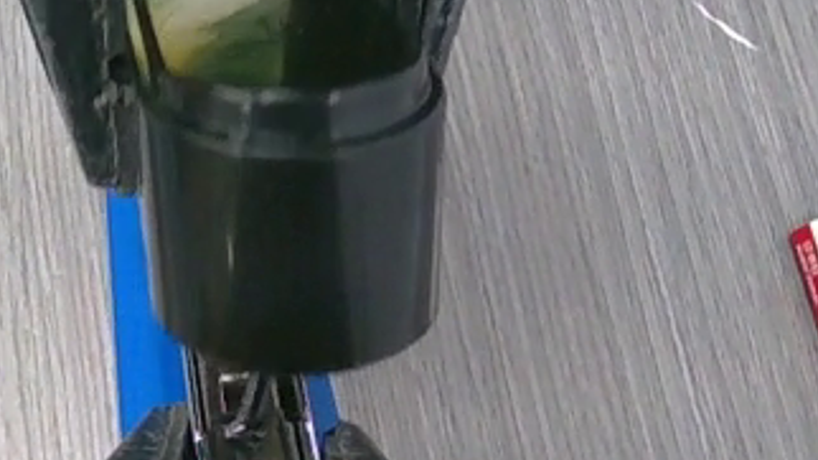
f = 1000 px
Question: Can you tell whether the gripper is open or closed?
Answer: No, it isn't clear

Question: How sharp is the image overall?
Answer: The image is somewhat soft and blurry, with little fine detail.

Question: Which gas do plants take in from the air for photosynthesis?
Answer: Carbon dioxide

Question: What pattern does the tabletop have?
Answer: Streaky wood grain

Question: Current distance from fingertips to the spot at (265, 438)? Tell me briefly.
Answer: Looks like 0.8 inches.

